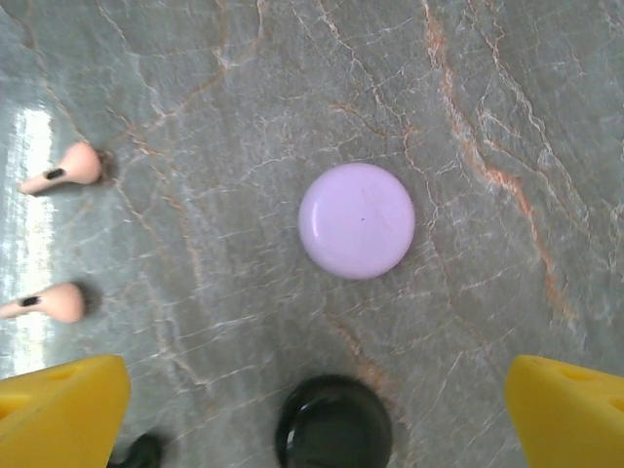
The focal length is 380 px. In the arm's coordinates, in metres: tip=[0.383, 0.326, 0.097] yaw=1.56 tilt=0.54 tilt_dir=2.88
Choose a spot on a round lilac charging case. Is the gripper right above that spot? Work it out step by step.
Round lilac charging case: at (356, 212)
Spot straight below the gripper: (290, 322)
Error right in the picture ≈ 0.024 m
Error up in the picture ≈ 0.047 m
Picture right, in the arm's axes = (cos(yaw), sin(yaw)) = (cos(1.56), sin(1.56)) = (0.011, 1.000)
Picture up, in the arm's axes = (-sin(yaw), cos(yaw)) = (-1.000, 0.011)
Move = error right × picture right + error up × picture up = 0.024 × (0.011, 1.000) + 0.047 × (-1.000, 0.011) = (-0.047, 0.025) m
New position = tip + move = (0.383, 0.326) + (-0.047, 0.025) = (0.336, 0.351) m
Distance to move = √((-0.047)² + 0.025²) = 0.053 m
Lined up (within 0.02 m)? 0.053 ≥ 0.02, so no
